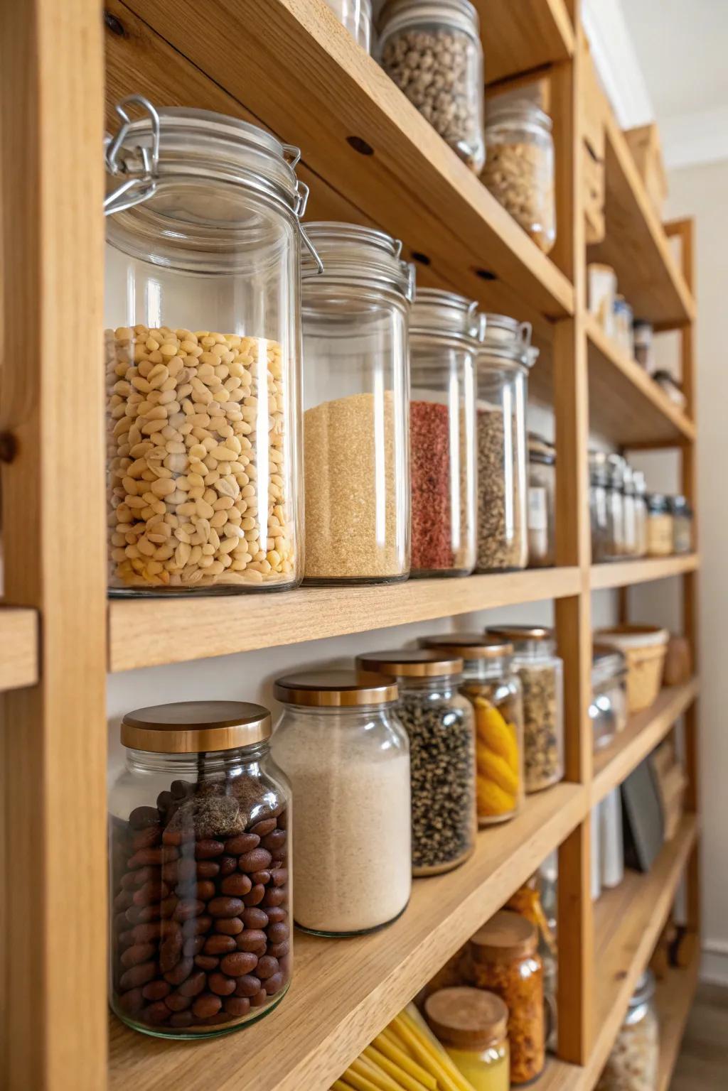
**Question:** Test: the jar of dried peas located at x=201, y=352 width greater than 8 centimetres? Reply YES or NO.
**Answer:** YES

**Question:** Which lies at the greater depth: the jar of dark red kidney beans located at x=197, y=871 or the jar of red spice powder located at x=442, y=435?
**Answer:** jar of red spice powder

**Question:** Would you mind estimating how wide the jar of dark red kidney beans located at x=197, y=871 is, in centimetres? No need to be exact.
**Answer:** 10

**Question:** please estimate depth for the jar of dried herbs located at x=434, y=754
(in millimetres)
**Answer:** 872

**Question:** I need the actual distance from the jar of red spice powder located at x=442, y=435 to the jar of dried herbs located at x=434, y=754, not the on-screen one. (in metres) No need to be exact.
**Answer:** 0.24

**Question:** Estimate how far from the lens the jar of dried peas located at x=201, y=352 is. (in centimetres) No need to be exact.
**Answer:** 61

